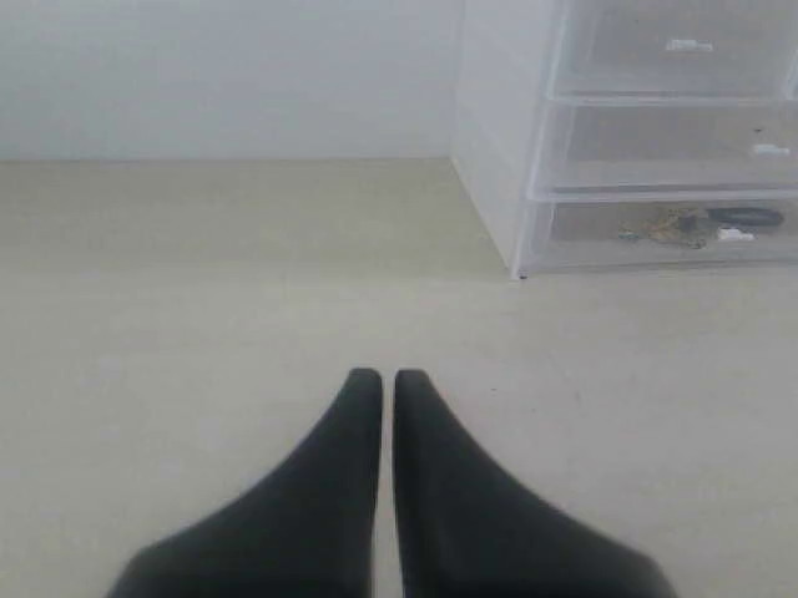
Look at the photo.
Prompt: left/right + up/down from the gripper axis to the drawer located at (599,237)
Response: 159 millimetres to the right, 74 millimetres down

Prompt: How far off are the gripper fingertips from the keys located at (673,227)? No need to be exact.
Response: About 433 millimetres

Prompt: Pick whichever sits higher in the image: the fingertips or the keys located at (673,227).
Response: The keys located at (673,227)

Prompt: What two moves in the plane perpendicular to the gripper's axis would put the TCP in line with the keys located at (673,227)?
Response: 217 millimetres to the right, 67 millimetres down

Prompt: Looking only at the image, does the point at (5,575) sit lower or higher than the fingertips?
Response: Lower

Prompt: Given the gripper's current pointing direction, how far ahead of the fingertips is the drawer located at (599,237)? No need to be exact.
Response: About 365 millimetres

